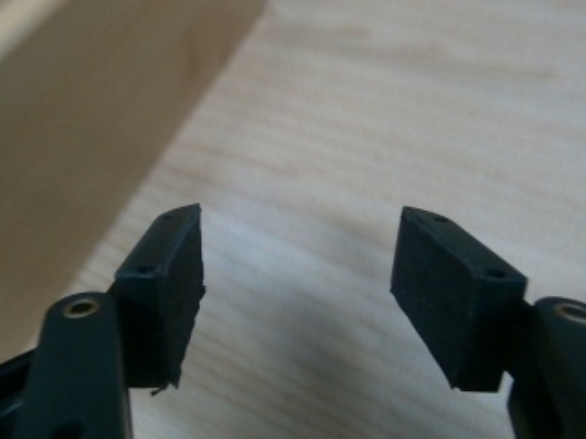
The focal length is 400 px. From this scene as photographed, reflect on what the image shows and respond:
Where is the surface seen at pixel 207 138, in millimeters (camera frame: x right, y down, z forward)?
(-36, -34, 163)

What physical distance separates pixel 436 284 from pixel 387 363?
50 millimetres

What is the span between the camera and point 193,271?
8.8 centimetres

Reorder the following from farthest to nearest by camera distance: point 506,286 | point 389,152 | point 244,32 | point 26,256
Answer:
point 244,32
point 389,152
point 26,256
point 506,286

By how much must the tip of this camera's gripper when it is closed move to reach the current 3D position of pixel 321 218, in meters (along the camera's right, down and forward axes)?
(0.011, -0.007, 0.034)

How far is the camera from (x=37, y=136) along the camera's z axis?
9.8cm

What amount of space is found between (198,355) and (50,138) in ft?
0.250

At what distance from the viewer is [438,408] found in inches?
4.61

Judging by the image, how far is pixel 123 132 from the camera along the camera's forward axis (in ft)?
0.430

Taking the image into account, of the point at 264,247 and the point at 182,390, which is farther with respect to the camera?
the point at 264,247

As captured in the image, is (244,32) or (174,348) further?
(244,32)

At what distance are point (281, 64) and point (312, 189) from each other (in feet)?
0.232

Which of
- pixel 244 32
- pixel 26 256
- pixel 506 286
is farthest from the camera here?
pixel 244 32

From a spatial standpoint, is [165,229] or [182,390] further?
[182,390]

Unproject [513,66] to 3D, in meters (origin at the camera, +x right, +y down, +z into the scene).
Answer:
(0.100, -0.070, 0.189)

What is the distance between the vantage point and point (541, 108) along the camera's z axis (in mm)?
176

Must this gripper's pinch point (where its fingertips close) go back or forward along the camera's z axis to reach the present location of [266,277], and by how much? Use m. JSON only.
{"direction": "forward", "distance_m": 0.022}

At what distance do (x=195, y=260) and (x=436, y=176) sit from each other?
10.5cm

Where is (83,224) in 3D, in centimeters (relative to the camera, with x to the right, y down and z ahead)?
(-7.0, 0.2, 12.7)

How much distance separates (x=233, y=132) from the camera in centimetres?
16.5

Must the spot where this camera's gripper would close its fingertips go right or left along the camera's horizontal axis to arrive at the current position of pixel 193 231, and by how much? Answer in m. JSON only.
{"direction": "left", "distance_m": 0.022}

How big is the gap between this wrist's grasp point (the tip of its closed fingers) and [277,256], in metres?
0.027

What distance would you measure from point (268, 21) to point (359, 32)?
0.046 metres

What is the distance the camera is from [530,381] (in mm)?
67

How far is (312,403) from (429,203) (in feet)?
0.268

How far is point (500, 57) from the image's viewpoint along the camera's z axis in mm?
192

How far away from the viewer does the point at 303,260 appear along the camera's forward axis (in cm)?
13.8
